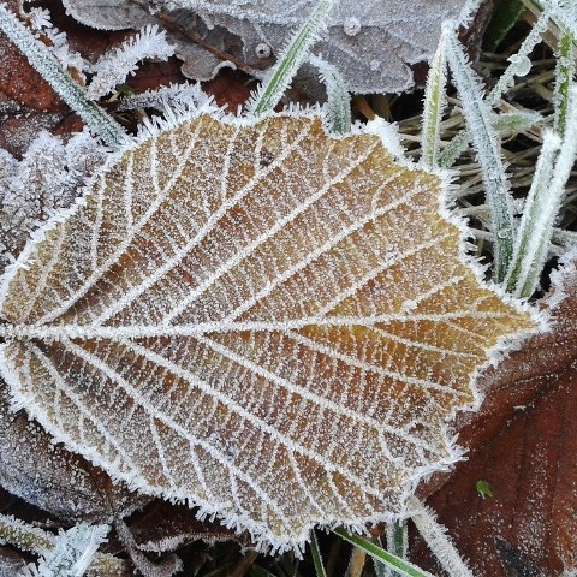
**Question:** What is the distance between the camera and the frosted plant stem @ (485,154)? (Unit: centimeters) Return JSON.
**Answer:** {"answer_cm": 19.2}

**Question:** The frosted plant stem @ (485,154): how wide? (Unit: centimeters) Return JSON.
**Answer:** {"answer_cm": 0.4}

